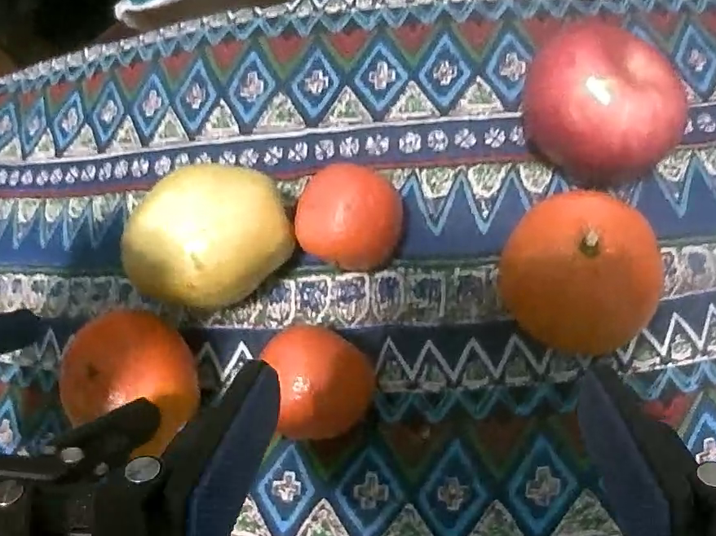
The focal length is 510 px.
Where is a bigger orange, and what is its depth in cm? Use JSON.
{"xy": [580, 271], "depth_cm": 16.8}
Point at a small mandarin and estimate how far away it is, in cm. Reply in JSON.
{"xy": [321, 381], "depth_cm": 17.4}
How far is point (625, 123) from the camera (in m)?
0.181
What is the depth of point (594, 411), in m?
0.101
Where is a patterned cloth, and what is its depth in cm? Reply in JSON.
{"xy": [366, 532], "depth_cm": 18.1}
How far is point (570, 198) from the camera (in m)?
0.182
